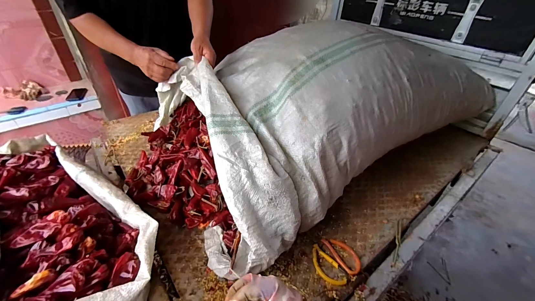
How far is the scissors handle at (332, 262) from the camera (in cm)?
51.7
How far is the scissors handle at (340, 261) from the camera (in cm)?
54.3
